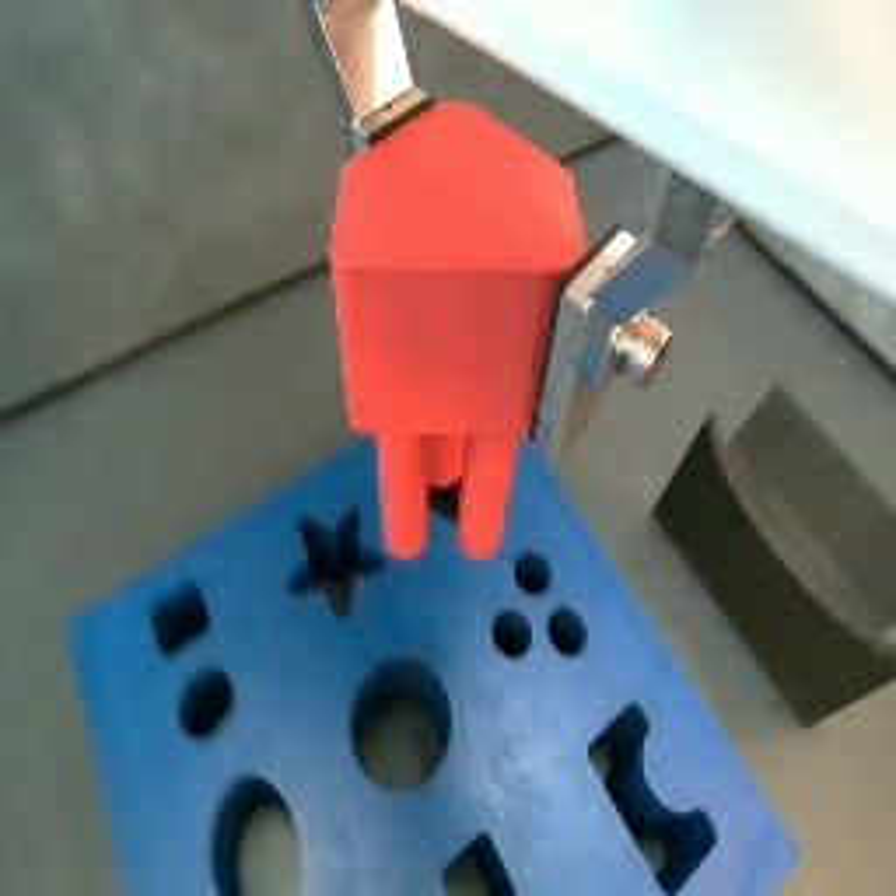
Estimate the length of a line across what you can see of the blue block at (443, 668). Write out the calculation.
Real size ≈ 26.3 cm
Edge pixels: (78, 668), (677, 668)
Size in the image = 677 - 78 = 599 px
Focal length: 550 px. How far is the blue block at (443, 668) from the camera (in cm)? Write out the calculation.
Depth = focal length × real size / size in the image = 550 × 26.3 / 599 = 24.1 cm
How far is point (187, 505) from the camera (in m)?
0.323
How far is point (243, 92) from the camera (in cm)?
37.1
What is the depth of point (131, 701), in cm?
22.6
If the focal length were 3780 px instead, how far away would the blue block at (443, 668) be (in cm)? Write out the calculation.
Depth = focal length × real size / size in the image = 3780 × 26.3 / 599 = 166.0 cm
